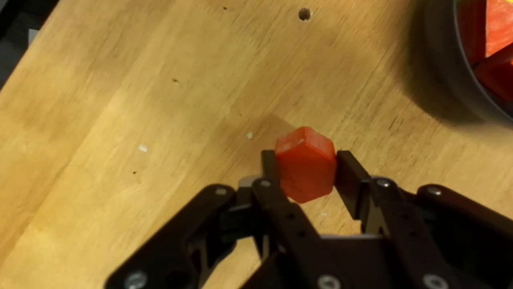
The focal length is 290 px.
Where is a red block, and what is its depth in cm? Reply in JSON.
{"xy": [305, 177], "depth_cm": 16.9}
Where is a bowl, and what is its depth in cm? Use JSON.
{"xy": [446, 68], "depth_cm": 19.5}
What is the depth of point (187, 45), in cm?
22.2
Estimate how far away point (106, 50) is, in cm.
21.7
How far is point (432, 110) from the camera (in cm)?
24.3
